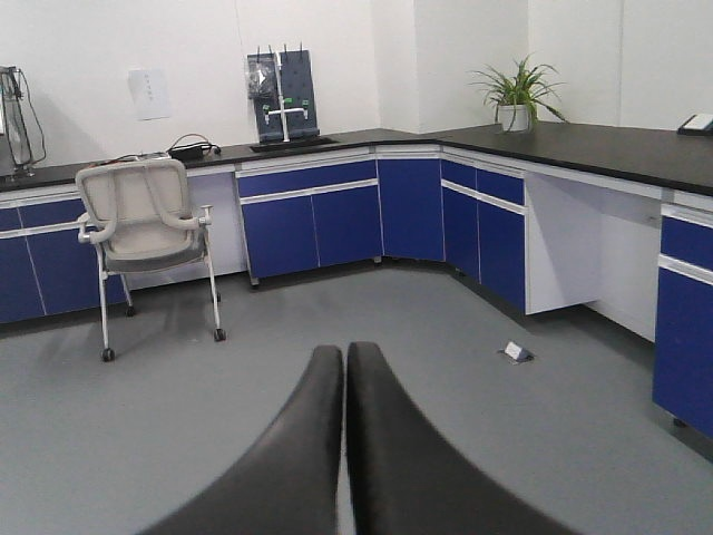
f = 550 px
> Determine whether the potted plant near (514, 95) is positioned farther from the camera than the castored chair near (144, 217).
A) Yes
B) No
A
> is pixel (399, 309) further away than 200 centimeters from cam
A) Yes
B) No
A
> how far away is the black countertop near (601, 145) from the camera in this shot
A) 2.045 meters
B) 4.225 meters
A
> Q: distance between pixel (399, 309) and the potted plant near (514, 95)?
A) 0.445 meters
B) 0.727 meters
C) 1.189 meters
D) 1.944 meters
C
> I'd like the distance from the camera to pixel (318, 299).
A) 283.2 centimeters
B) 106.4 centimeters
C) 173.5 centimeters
A
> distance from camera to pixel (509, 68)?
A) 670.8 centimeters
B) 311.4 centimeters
B
